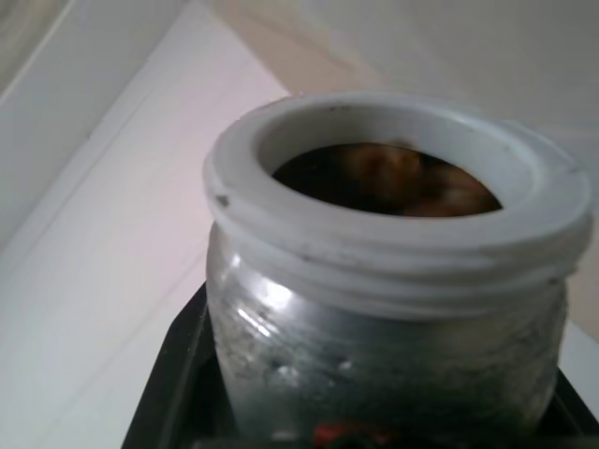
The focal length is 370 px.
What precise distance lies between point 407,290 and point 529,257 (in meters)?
0.02

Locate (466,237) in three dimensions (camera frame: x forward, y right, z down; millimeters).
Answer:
(55, 25, 2)

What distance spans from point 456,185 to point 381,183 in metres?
0.01

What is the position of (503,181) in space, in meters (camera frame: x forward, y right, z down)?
(0.063, 0.035, -0.007)

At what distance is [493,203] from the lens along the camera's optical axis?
0.209 ft

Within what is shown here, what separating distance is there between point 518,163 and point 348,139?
0.03 m

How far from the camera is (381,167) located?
67 millimetres

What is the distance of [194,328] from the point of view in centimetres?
6.7

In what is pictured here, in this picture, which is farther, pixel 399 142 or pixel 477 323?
pixel 399 142

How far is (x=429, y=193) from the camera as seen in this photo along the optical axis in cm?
6.7

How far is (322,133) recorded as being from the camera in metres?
0.07

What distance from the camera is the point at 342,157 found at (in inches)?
2.73

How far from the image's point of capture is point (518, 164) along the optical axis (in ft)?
0.20

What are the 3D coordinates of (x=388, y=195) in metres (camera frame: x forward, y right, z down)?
(0.068, 0.016, -0.005)

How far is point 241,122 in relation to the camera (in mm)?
68

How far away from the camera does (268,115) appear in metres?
0.07
